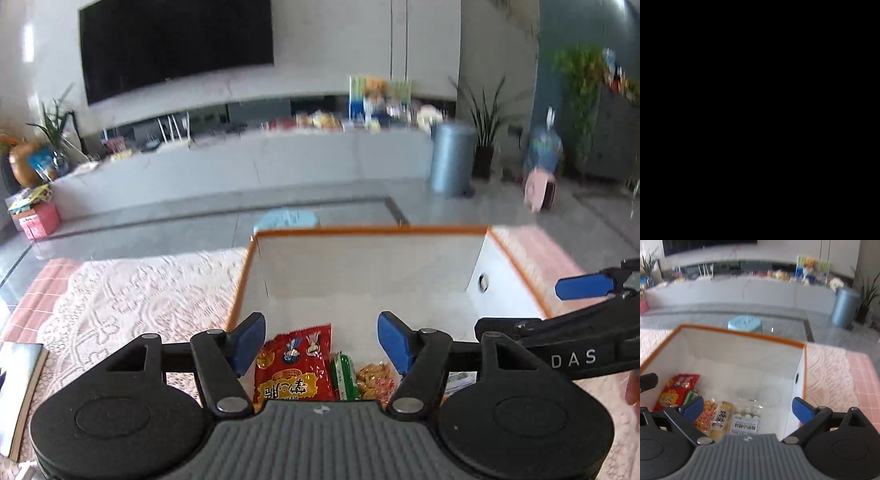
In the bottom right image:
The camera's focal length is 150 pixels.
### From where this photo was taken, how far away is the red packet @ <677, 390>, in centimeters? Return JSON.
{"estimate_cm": 27.6}

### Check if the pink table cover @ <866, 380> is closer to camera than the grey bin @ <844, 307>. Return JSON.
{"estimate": true}

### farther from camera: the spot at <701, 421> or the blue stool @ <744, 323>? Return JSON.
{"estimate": "blue stool @ <744, 323>"}

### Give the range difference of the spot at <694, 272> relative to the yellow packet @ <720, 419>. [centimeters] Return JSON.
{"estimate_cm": 124.5}

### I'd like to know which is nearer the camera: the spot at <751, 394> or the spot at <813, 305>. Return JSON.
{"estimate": "spot at <751, 394>"}

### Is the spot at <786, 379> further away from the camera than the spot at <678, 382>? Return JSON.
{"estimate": true}

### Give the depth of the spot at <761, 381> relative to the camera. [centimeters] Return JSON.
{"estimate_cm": 33.9}

